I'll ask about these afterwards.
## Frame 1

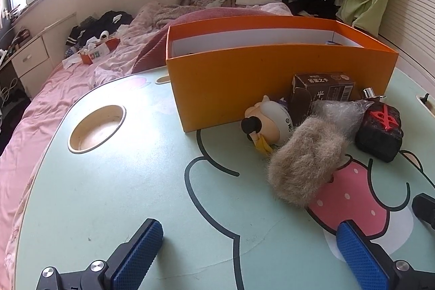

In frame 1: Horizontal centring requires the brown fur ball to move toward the left.
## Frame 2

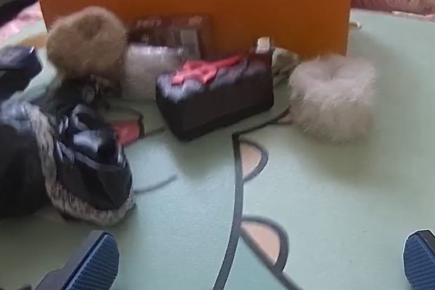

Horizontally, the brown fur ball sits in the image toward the left.
